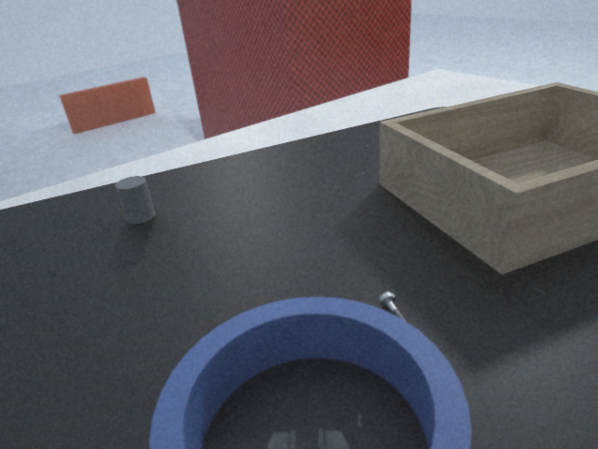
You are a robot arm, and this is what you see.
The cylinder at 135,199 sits 200 mm from the gripper's fingertips.
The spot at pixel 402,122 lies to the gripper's right.
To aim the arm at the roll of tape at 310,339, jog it 2 mm right and 19 mm up.
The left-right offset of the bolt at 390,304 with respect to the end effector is 38 mm right.
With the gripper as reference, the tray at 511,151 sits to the right.
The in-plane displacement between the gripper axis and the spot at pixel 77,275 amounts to 125 mm left and 35 mm up.
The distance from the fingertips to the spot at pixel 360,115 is 355 mm.
